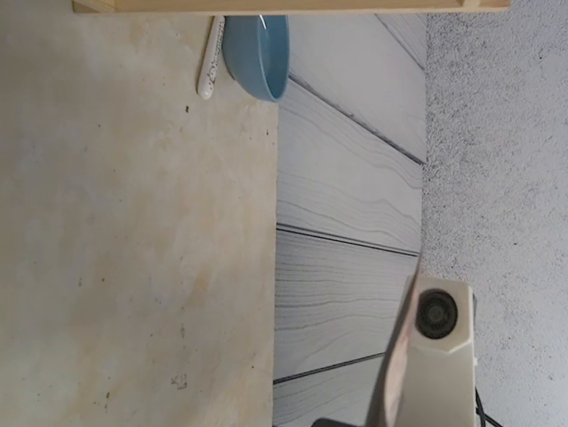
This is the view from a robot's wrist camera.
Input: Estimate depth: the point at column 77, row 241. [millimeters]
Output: The point at column 77, row 241 sits about 295 millimeters away.
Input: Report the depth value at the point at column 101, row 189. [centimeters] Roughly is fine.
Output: The point at column 101, row 189 sits about 32 centimeters away.
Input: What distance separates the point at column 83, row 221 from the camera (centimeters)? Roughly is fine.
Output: Close to 30 centimeters.
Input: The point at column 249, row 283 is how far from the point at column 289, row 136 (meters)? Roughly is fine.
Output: It comes to 0.22 meters.
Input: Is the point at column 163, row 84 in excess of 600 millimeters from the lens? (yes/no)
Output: No
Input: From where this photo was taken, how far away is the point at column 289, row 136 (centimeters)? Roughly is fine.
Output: I'd estimate 73 centimeters.
